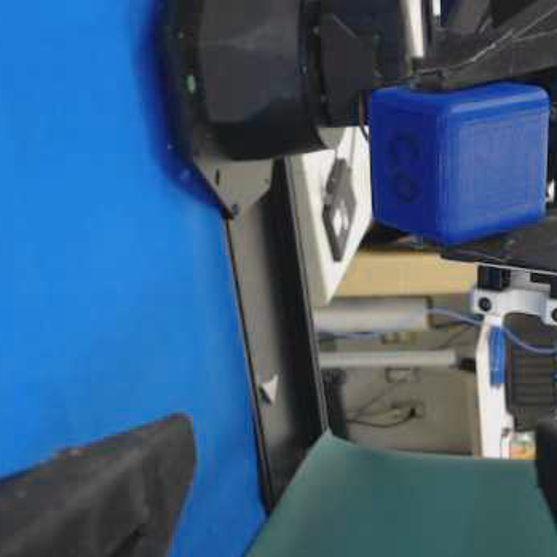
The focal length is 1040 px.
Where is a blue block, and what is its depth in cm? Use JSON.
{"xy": [458, 158], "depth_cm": 28.5}
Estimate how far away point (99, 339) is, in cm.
61.3
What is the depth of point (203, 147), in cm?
70.3
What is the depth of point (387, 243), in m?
2.391
